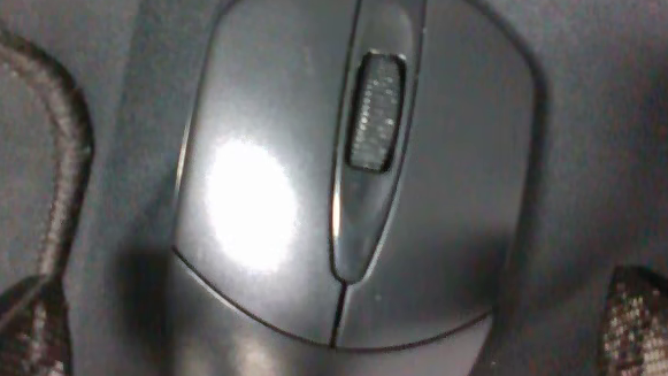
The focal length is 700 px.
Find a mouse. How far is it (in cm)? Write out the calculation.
Position in the image: (355, 158)
Edge pixels: (179, 177), (521, 208)
Size in the image = √((521 - 179)² + (208 - 177)²) = 343 px
Physical size ≈ 5.9 cm
Distance = focal length · physical size / size in the image = 700 · 5.9 / 343 = 12.0 cm
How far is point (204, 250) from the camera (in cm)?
11.5
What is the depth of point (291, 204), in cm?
11.4
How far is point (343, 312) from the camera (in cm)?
11.6
